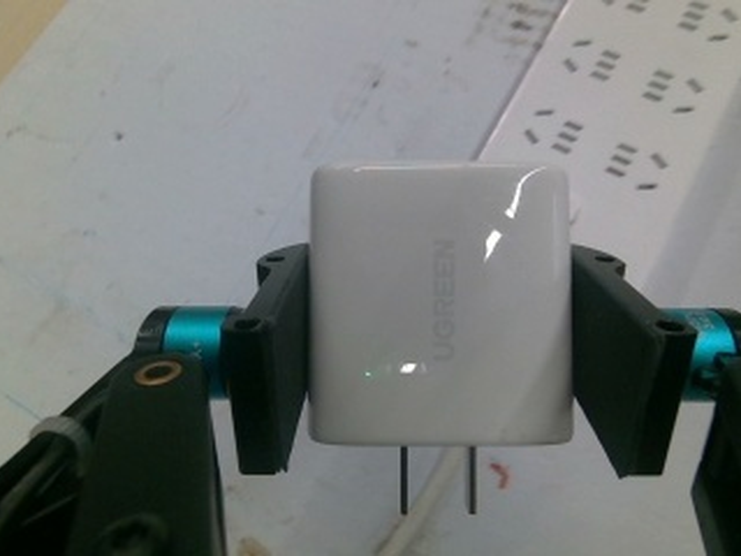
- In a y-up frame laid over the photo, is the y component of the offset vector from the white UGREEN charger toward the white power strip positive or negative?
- Positive
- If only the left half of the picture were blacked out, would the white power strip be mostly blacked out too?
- No
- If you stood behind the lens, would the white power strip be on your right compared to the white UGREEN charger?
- Yes
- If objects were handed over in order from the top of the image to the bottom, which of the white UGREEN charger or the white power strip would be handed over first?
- The white power strip
